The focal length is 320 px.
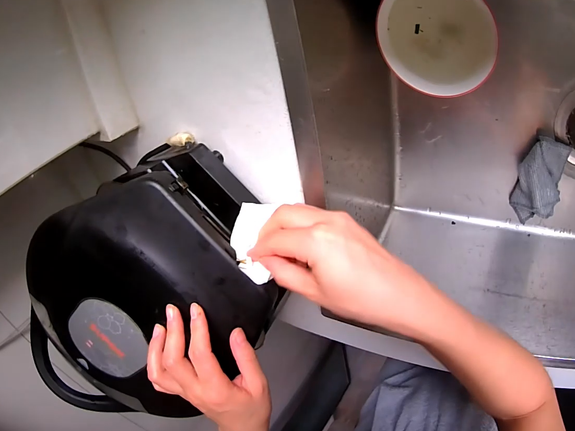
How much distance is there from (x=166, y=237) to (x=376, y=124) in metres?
0.272

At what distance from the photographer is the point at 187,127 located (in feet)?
1.045

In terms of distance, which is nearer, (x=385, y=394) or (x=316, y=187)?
(x=316, y=187)

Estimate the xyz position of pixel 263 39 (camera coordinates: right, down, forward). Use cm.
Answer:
(-1.6, -13.0, 21.3)

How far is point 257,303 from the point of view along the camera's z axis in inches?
10.78

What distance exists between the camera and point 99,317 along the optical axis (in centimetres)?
28.4

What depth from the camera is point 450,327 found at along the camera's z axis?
0.680ft

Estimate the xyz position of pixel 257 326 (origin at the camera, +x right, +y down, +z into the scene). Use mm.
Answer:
(-26, 103, 283)

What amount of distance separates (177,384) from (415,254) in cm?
33.8

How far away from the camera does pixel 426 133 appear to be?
39.8 centimetres

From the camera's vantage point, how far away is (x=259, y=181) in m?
0.317

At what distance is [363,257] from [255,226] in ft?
0.348

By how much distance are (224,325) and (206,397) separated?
7.0 cm

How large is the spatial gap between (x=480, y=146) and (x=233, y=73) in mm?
335

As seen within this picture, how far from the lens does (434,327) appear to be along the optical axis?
20.8 cm

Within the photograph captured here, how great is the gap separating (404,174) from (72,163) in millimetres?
543

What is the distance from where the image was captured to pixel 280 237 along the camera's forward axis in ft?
0.792

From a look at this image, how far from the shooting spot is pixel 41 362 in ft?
1.142

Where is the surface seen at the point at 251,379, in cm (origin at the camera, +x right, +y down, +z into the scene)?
(-3.0, 15.2, 26.8)
